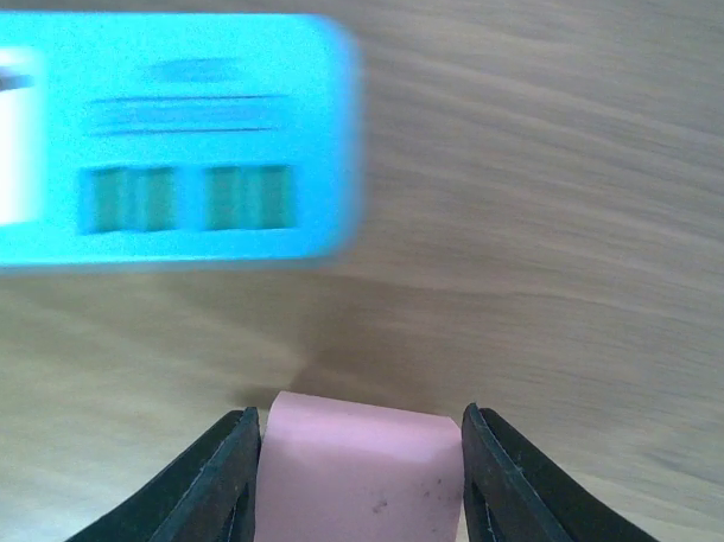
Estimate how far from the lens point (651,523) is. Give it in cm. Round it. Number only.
12
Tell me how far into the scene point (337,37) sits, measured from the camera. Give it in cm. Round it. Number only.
12
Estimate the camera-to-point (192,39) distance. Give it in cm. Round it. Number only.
9
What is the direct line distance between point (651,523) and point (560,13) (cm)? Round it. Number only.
14
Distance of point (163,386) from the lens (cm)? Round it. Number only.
12
